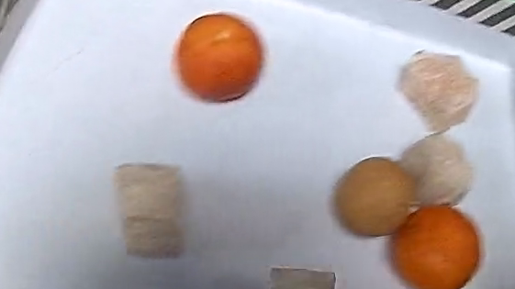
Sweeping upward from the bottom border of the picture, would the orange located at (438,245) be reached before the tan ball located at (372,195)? Yes.
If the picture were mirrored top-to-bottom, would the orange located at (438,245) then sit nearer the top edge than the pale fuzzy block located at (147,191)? Yes.
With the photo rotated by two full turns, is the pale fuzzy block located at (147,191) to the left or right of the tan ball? Left.
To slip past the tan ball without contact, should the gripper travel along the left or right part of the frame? Left.
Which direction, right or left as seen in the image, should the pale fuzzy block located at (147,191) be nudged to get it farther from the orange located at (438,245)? Left.
